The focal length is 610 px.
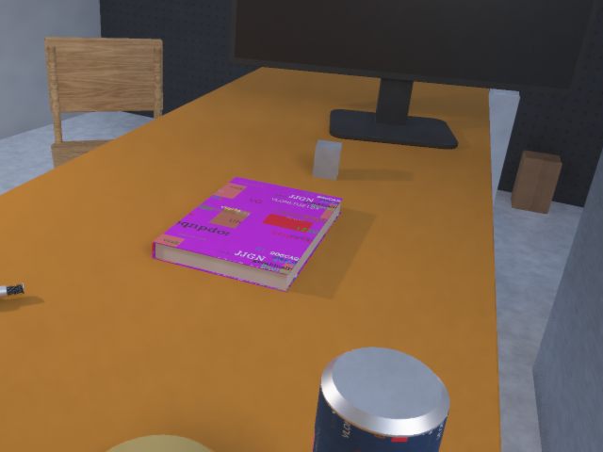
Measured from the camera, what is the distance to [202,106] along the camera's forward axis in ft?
3.734

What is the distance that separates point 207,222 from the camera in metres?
0.637

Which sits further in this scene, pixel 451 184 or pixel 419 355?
pixel 451 184

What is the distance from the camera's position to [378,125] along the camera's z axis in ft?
3.568

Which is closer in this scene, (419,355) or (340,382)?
(340,382)

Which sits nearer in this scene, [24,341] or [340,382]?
[340,382]

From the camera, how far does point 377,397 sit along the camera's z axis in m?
0.240

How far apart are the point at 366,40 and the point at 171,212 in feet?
1.711

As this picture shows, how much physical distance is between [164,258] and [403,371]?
0.382 metres

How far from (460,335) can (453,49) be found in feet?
2.145

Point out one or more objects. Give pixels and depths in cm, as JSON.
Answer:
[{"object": "monitor", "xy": [416, 52], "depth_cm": 103.9}, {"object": "book", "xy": [251, 233], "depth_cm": 62.4}, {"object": "block", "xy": [327, 159], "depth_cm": 83.4}]

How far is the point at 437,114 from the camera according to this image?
124.6 cm

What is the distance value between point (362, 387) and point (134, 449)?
0.155 m

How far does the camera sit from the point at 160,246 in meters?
0.589

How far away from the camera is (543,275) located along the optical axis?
2.672 metres

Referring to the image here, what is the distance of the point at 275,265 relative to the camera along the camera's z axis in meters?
0.568

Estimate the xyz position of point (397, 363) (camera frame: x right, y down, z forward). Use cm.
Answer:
(4.1, 5.9, 26.2)

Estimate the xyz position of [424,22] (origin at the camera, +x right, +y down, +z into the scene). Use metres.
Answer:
(0.205, -0.340, 1.018)
